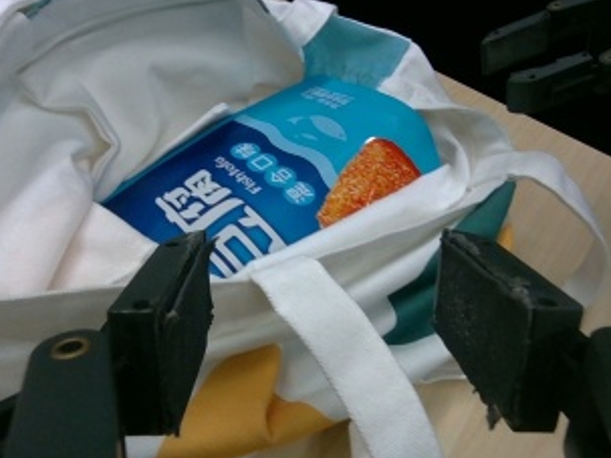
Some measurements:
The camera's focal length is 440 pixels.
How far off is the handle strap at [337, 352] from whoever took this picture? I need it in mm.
Approx. 138 millimetres
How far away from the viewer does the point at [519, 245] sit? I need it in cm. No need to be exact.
Approx. 37 centimetres
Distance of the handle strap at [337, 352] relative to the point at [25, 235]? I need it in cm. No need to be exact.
Approx. 15 centimetres
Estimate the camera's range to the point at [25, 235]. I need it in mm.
Approx. 186 millimetres
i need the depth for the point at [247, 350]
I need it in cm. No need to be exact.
Approx. 18 centimetres
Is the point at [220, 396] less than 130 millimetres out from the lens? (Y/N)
N
